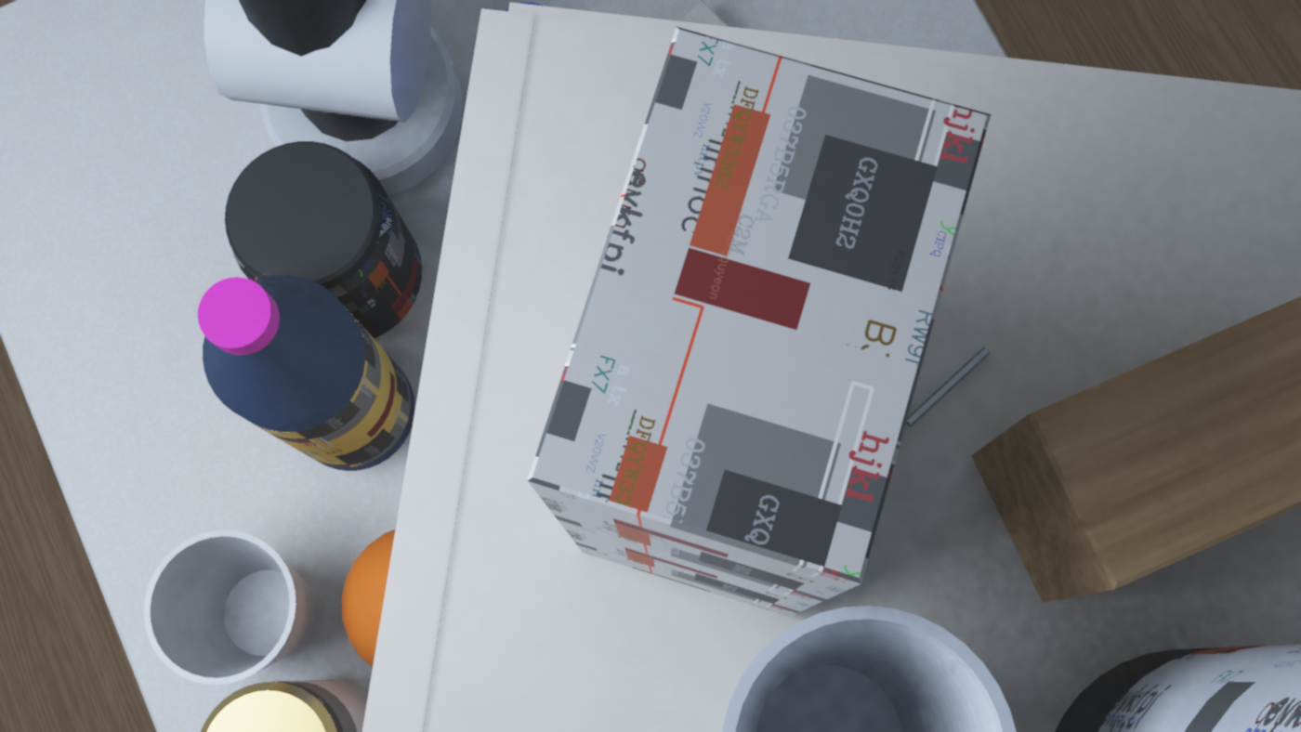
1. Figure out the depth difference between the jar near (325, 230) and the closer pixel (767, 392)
17.0 inches
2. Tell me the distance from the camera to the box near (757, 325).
10.4 inches
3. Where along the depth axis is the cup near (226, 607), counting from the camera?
30.2 inches
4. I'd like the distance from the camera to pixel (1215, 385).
14.0 inches
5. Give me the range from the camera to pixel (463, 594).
16.4 inches
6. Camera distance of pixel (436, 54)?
31.4 inches
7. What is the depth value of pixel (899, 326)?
10.4 inches
